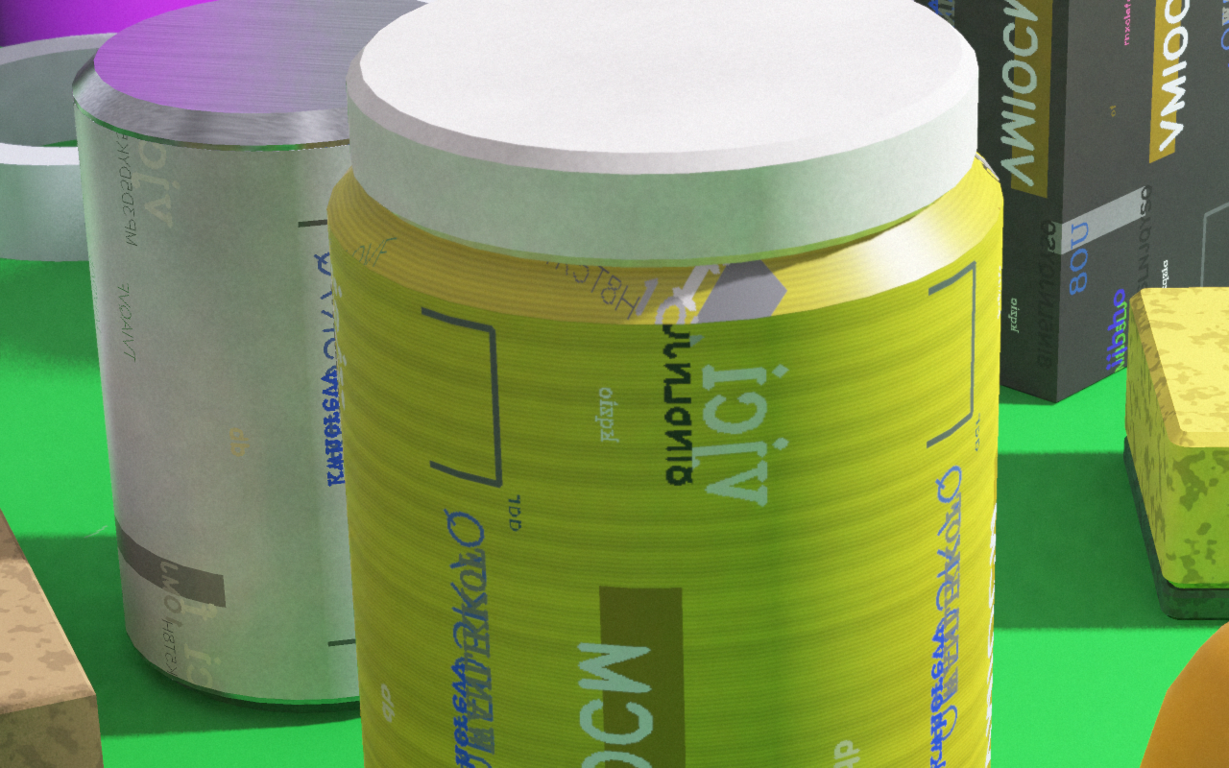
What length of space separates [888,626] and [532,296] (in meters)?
0.07

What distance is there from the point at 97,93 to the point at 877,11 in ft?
0.51

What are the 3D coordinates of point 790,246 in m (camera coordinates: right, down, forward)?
(0.021, -0.017, 0.395)

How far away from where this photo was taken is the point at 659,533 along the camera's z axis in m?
0.40

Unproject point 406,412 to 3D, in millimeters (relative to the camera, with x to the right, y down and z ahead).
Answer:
(-26, 4, 413)

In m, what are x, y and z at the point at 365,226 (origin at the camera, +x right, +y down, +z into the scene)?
(-0.032, -0.020, 0.417)

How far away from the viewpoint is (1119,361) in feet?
2.25

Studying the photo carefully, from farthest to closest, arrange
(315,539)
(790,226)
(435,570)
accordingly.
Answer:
1. (315,539)
2. (435,570)
3. (790,226)

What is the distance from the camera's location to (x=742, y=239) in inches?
15.45

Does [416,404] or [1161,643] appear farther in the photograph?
[1161,643]

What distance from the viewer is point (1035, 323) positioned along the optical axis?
2.199ft

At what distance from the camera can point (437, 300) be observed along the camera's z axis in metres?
0.40

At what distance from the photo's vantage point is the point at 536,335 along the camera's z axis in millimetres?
396

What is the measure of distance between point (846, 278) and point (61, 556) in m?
0.27

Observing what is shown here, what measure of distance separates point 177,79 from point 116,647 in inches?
4.42

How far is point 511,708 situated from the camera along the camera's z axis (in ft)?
1.38

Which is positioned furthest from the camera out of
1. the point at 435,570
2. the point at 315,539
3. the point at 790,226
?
the point at 315,539

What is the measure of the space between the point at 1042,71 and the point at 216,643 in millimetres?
208

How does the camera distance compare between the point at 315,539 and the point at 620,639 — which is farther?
the point at 315,539

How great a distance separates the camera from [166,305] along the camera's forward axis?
53.5 centimetres

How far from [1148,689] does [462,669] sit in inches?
7.15

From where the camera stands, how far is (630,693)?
413mm

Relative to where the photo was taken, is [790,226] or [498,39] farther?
[498,39]
